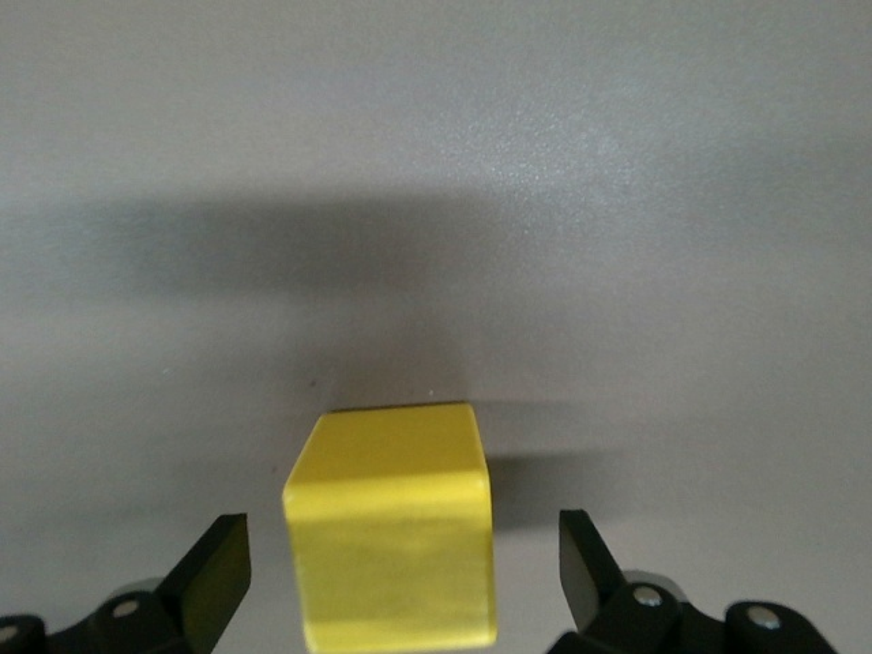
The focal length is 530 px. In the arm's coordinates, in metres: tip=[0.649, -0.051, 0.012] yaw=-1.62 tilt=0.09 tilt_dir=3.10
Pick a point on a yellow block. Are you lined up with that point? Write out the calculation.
Yellow block: pixel (393, 541)
Where the gripper would land: (404, 521)
Gap right in the picture: about -0.001 m
Gap up in the picture: about 0.015 m (as if seen from straight overhead; perspective puts the point's pixel below the landing spot)
Picture right, in the arm's axes = (cos(yaw), sin(yaw)) = (cos(-1.62), sin(-1.62)) = (-0.049, -0.999)
Picture up, in the arm's axes = (-sin(yaw), cos(yaw)) = (0.999, -0.049)
Move = gap right * picture right + gap up * picture up = -0.001 * (-0.049, -0.999) + 0.015 * (0.999, -0.049) = (0.015, 0.000) m
Goal = tip + move = (0.649, -0.051) + (0.015, 0.000) = (0.664, -0.051) m
Length of the move = sqrt(0.015^2 + 0.000^2) = 0.015 m
Lined up (within 0.02 m)? 0.015 < 0.02, so yes
